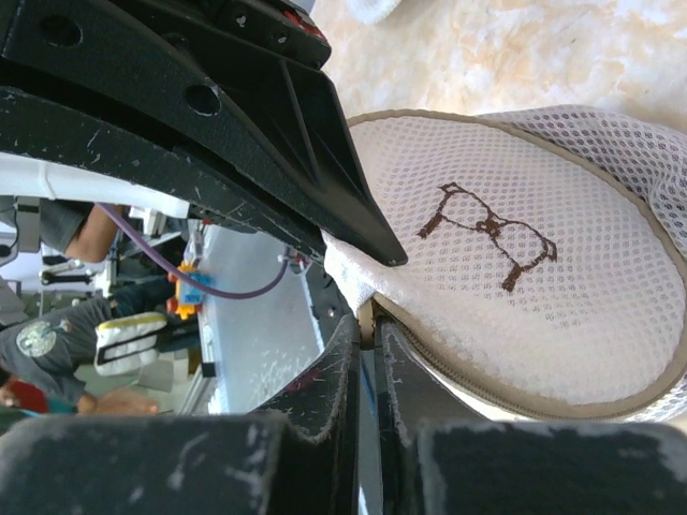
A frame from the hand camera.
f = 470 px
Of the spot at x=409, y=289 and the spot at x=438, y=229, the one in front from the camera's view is the spot at x=409, y=289.
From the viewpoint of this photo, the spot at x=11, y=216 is 32.4 inches away.
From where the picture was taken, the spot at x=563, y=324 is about 5.9 inches away.
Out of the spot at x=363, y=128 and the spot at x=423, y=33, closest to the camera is the spot at x=363, y=128.
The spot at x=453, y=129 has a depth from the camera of 8.2 inches.
